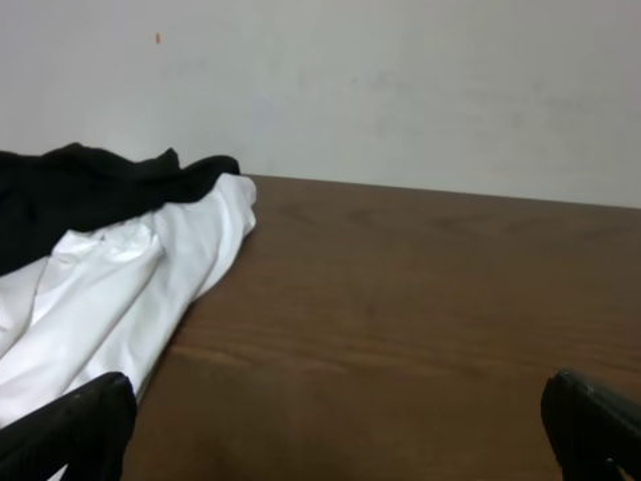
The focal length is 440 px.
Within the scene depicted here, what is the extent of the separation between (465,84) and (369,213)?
210mm

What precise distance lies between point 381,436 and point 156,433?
0.459 feet

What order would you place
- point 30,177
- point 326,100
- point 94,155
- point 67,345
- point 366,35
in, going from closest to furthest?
point 67,345 → point 30,177 → point 94,155 → point 366,35 → point 326,100

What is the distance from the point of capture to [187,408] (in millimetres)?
286

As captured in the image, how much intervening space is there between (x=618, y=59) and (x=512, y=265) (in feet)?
1.045

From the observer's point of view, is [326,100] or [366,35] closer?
[366,35]

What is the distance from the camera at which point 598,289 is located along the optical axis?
17.49 inches

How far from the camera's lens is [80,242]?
35.0 centimetres

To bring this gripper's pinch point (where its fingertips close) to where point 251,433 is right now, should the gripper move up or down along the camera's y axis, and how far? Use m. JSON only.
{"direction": "down", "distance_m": 0.087}

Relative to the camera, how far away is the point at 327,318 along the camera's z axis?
37.3 centimetres

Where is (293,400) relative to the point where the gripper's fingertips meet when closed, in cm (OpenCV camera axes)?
(-2.2, 7.5, 20.3)

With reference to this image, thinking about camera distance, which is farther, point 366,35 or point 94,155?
point 366,35

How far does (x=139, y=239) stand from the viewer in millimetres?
362

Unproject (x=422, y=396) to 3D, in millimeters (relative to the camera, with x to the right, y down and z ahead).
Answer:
(74, 112, 308)

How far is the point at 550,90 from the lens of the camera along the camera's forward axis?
556 mm

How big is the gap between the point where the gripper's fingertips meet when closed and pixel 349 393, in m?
0.224

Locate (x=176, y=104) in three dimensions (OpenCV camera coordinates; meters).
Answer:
(-0.186, -0.176, 0.571)

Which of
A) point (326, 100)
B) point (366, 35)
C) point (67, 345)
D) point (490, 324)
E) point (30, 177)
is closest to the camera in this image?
point (67, 345)

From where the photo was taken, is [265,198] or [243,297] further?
[265,198]

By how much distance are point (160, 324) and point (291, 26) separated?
38.5 cm

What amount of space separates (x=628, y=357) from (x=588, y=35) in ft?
1.309

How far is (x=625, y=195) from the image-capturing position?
0.633 meters

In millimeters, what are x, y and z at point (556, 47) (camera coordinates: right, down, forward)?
(297, -244, 529)

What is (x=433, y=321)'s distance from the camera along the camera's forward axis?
38.0 centimetres

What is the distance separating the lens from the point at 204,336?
34.3 cm

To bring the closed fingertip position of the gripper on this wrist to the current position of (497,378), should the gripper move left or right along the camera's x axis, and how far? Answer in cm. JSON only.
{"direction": "right", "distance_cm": 13.3}

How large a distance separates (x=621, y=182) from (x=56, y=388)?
725 mm
